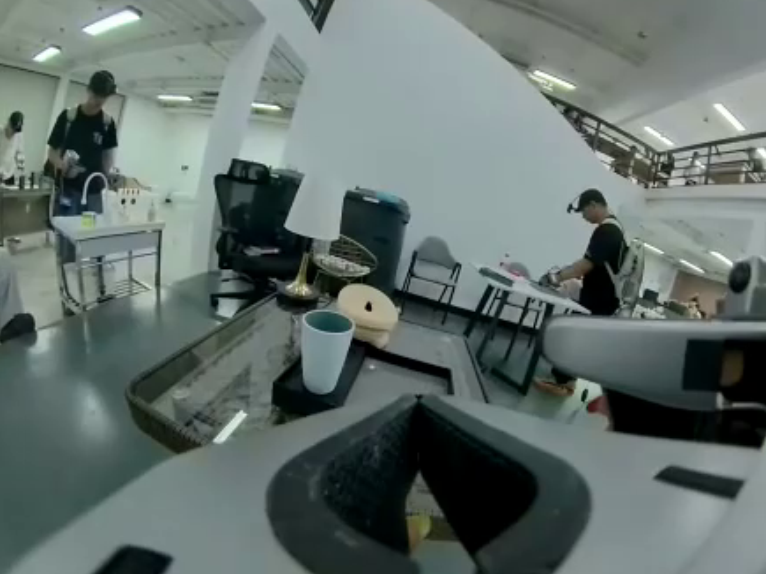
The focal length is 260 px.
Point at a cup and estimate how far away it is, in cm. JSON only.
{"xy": [328, 333], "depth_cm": 36.7}
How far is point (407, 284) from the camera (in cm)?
276.0
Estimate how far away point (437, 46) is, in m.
2.451
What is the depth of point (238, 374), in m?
0.408
